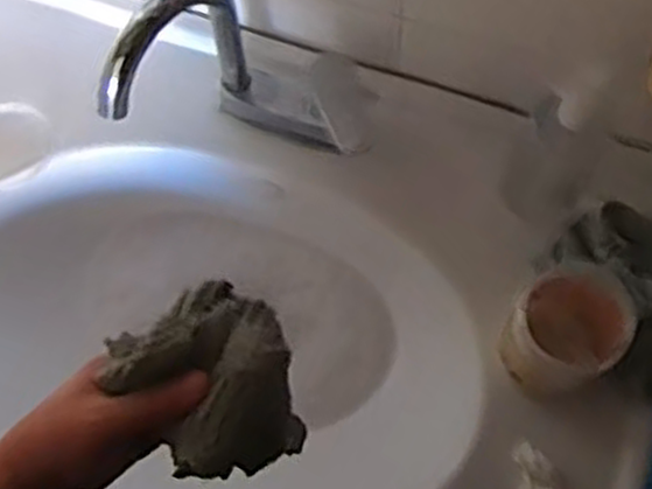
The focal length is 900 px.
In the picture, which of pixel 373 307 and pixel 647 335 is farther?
pixel 373 307

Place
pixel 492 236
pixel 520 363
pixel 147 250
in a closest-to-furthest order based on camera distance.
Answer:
pixel 520 363 < pixel 492 236 < pixel 147 250

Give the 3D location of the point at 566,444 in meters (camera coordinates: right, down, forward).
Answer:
(0.201, 0.167, 0.746)

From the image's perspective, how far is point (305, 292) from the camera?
91.3 cm

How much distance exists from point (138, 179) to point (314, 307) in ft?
0.72

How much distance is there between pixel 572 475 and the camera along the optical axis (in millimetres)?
741

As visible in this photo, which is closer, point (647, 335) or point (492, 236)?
point (647, 335)

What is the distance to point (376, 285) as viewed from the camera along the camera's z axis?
0.90m

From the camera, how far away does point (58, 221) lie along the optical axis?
2.930ft

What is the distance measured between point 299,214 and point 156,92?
8.70 inches

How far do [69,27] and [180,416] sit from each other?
60.6 cm

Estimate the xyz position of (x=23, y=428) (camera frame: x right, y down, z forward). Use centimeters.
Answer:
(-17.7, 10.8, 52.5)

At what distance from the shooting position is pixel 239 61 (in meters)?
0.81

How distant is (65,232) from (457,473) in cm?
45.0

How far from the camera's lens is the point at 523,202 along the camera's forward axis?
0.83 metres

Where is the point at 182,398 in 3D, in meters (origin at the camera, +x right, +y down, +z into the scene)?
(-0.083, 0.089, 0.515)

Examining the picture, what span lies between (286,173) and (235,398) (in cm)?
44.1

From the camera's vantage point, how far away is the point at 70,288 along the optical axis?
927 mm

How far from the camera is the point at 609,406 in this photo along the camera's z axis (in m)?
0.74

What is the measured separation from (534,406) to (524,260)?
141 millimetres

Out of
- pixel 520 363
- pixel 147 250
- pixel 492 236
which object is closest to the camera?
pixel 520 363

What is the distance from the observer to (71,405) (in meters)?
0.52

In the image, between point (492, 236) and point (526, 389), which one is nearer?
point (526, 389)
